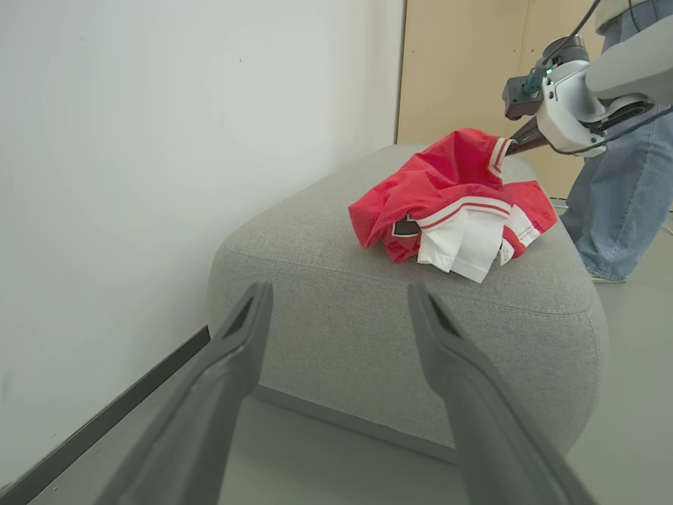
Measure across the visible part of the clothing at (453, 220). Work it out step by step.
True size: about 17.8 cm
Opposite edges: (412, 156), (487, 271)
Size in the image = sqrt((487 - 412)^2 + (271 - 156)^2) = 137 px
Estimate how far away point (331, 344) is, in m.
0.478
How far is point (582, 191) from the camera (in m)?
1.181
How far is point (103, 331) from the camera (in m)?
0.591
